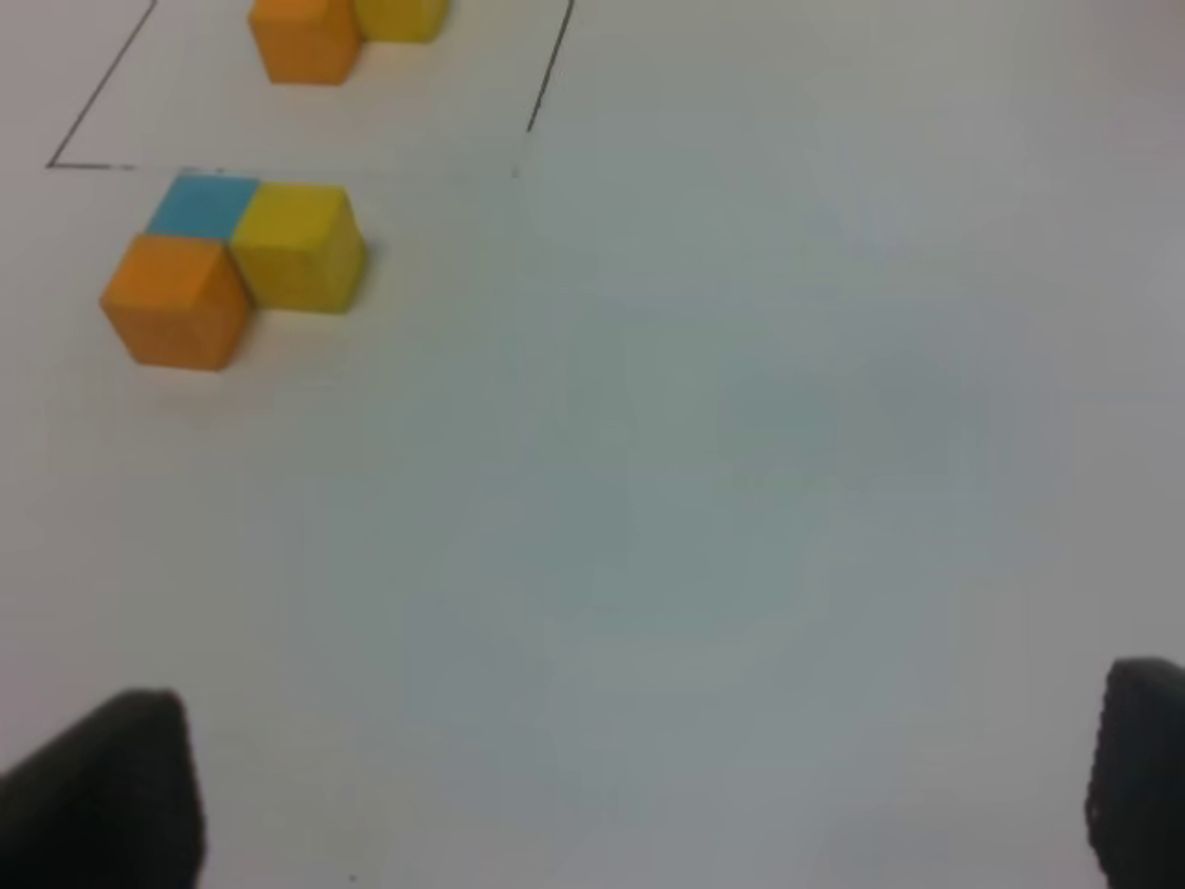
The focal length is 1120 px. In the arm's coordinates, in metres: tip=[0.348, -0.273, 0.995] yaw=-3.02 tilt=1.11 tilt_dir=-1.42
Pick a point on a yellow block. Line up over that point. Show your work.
Yellow block: pixel (299, 247)
Going straight down, the gripper lands: below the image
Offset right in the image: about -0.121 m
Offset up in the image: about 0.311 m
Image right, in the arm's axes = (cos(yaw), sin(yaw)) = (cos(-3.02), sin(-3.02)) = (-0.993, -0.121)
Image up, in the arm's axes = (-sin(yaw), cos(yaw)) = (0.121, -0.993)
Move = offset right * image right + offset up * image up = -0.121 * (-0.993, -0.121) + 0.311 * (0.121, -0.993) = (0.158, -0.294) m
New position = tip + move = (0.348, -0.273) + (0.158, -0.294) = (0.506, -0.567) m
Distance to move = sqrt(0.158^2 + (-0.294)^2) = 0.334 m
Lined up before the move (within 0.02 m)? 0.334 >= 0.02, so no
